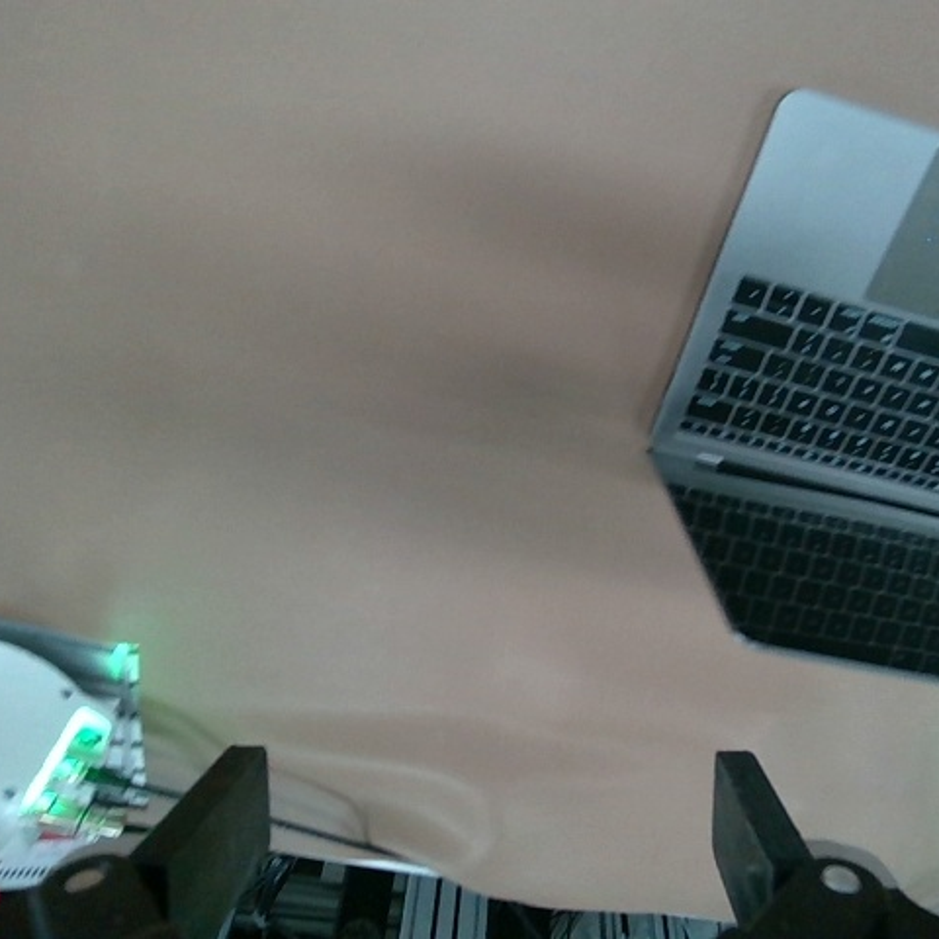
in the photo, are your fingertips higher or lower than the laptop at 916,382 lower
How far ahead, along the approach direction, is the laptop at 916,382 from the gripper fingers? ~29.4 centimeters
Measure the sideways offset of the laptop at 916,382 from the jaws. right 23.2 centimeters
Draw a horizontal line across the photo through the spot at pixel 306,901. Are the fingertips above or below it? above
